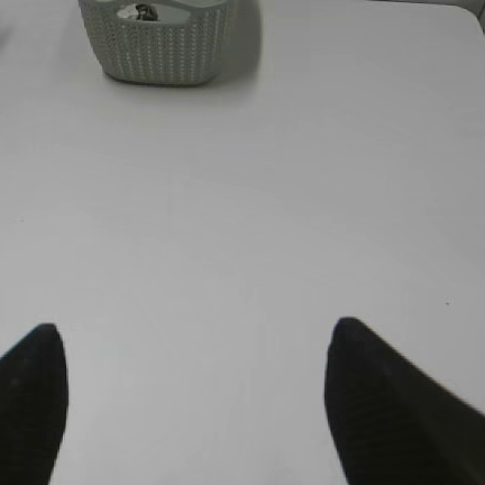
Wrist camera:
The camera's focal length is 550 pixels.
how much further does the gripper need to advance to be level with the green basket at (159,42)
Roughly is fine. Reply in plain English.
Looking down the gripper's axis, the fingertips are behind the green basket at (159,42) by 43 cm.
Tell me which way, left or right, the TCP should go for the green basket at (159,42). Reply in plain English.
From the hand's current position, the green basket at (159,42) is to the left.
